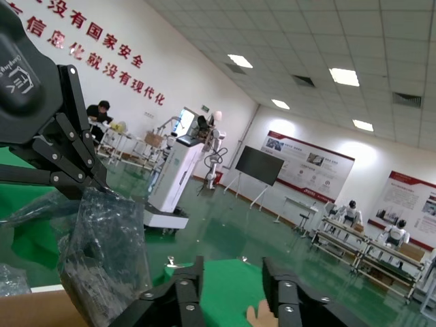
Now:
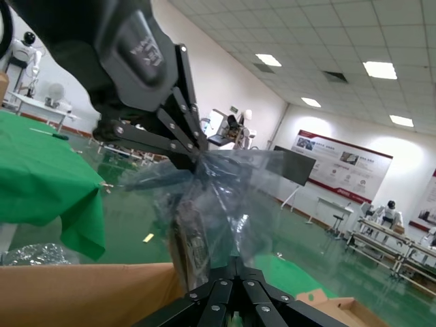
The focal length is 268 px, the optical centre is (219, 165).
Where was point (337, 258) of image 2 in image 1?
[302, 256]
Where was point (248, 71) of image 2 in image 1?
[220, 70]
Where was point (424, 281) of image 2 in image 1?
[379, 276]
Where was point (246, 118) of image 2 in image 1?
[216, 119]
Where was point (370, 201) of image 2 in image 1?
[333, 200]
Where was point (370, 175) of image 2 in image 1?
[334, 176]
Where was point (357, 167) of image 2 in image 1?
[322, 168]
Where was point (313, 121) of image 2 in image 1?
[282, 123]
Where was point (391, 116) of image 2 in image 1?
[354, 121]
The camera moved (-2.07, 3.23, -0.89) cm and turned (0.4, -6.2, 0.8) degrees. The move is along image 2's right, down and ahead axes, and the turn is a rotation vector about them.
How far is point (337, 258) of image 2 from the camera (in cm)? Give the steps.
Same point in image 1: (302, 256)
Lens distortion: small
Corrected for the turn = (302, 256) rotated by (-0.4, 6.2, -0.8) degrees = (337, 260)
Shift in y = 260 - 258 = 2 px, too small to triangulate
Depth by eye: about 497.2 cm
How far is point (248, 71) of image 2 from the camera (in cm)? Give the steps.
Same point in image 1: (220, 70)
Lens distortion: small
Corrected for the turn = (220, 70) rotated by (-0.4, 6.2, -0.8) degrees = (248, 71)
Shift in x = 248 - 248 = 0 px, too small to triangulate
Depth by eye: about 855.0 cm
